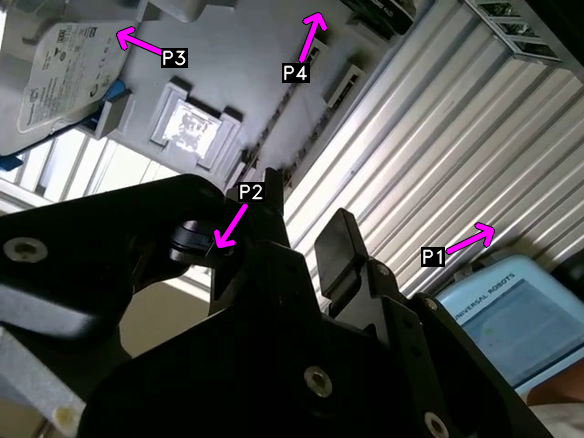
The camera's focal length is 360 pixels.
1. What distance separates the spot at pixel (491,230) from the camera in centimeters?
approx. 37.9 cm
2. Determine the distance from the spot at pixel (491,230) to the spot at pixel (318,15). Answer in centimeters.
approx. 27.6 cm
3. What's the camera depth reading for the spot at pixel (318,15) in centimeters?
approx. 26.6 cm
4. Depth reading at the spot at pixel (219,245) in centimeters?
approx. 10.3 cm
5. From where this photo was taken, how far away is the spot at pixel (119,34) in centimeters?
approx. 23.9 cm
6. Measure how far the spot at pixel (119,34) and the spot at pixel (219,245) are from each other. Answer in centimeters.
approx. 21.1 cm
